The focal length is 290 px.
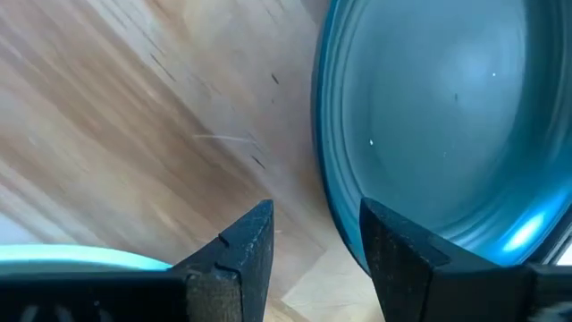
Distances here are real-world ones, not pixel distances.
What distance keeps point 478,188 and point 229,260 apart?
0.543 feet

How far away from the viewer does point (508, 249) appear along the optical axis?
0.173 meters

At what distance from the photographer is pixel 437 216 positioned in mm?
164

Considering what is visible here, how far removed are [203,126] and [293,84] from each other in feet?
0.131

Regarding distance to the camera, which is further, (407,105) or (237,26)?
(407,105)

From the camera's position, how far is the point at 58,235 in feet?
0.313

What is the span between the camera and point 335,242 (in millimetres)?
149

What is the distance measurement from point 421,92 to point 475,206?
0.083 m

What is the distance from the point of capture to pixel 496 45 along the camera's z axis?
5.94 inches

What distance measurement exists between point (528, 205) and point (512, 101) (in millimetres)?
64

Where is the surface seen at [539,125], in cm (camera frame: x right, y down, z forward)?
(14.8, -2.2, 17.2)

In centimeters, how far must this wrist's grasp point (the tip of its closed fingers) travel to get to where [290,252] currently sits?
4.0

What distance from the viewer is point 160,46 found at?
9.5cm

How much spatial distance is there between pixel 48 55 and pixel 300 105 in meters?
0.085

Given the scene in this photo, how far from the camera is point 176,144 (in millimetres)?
105

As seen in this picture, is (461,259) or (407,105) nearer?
(461,259)

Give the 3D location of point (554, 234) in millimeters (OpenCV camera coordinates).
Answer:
(167, 46, 183)

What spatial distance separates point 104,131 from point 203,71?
3.9cm

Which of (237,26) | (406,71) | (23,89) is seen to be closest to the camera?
(23,89)

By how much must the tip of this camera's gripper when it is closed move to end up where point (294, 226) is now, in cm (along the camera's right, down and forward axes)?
(-0.9, 1.2, 2.7)

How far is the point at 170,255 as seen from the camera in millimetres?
113

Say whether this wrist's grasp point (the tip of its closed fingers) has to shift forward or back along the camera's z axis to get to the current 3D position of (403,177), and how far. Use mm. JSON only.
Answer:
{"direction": "forward", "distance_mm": 40}

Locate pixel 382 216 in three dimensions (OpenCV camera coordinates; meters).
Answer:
(0.027, 0.017, 0.088)

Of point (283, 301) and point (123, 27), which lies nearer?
point (123, 27)

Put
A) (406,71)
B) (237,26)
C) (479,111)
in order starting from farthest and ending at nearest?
(479,111)
(406,71)
(237,26)

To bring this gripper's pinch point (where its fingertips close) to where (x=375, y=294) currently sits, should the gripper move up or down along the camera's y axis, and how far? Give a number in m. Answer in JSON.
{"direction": "down", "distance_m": 0.061}

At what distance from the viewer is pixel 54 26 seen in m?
0.083
